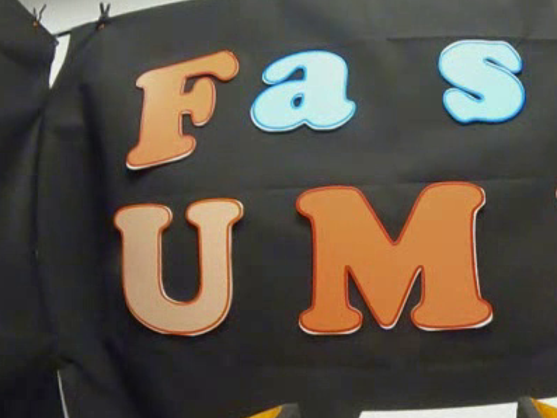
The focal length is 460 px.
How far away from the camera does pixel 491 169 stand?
2.741 feet

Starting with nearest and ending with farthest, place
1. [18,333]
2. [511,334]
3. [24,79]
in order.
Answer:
[511,334] → [18,333] → [24,79]

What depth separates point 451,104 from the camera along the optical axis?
0.896 metres

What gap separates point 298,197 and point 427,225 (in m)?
0.266

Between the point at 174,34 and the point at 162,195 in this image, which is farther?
the point at 174,34

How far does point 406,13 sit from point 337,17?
17.7 cm

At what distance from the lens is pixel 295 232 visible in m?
0.888

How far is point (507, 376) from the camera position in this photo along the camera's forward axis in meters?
0.716

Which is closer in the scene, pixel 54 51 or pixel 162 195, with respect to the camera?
pixel 162 195

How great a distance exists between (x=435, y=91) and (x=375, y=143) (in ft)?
0.652

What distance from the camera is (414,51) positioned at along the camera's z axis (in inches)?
37.88

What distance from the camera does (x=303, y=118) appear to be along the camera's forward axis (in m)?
0.960

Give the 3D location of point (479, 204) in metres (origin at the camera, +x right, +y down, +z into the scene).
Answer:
(0.394, -0.012, 0.821)

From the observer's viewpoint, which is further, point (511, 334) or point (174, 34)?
point (174, 34)

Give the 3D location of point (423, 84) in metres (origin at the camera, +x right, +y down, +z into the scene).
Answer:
(0.311, -0.319, 0.927)

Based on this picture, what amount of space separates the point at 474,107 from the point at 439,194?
0.804 ft

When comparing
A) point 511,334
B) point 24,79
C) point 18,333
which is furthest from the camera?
point 24,79

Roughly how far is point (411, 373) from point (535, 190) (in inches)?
19.39

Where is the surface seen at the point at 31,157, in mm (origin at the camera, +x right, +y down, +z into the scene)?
(-664, -148, 1052)

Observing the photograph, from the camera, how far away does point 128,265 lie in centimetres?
95.3

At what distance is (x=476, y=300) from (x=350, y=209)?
320 millimetres

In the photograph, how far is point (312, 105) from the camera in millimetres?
966

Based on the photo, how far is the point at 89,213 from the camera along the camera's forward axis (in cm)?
103.3
